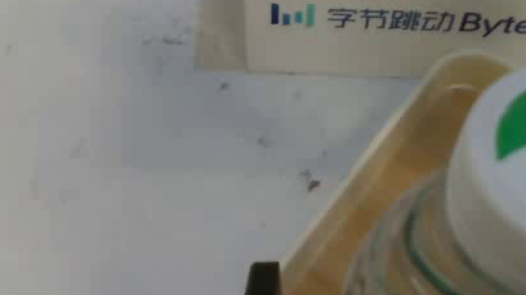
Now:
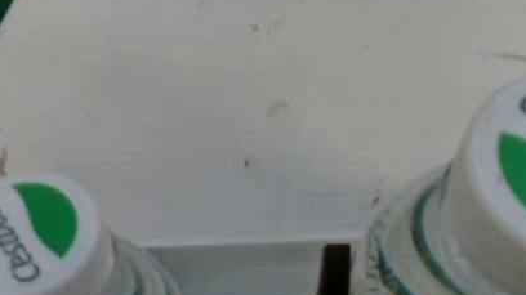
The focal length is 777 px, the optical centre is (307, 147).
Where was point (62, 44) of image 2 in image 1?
out of view
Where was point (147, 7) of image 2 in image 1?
out of view
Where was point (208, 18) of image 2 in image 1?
out of view
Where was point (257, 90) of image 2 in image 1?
out of view
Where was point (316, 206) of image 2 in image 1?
out of view
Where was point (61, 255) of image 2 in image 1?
out of view
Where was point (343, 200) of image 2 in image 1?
out of view
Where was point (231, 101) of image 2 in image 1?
out of view
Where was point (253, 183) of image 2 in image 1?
out of view
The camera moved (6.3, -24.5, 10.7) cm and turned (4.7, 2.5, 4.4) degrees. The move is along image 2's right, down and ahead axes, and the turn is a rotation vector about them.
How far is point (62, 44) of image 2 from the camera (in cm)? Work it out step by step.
Match in image 1: out of view, so can't triangulate
Depth ~ 44.4 cm
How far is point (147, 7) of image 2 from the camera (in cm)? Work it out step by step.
Match in image 1: out of view, so can't triangulate
Depth ~ 46.2 cm
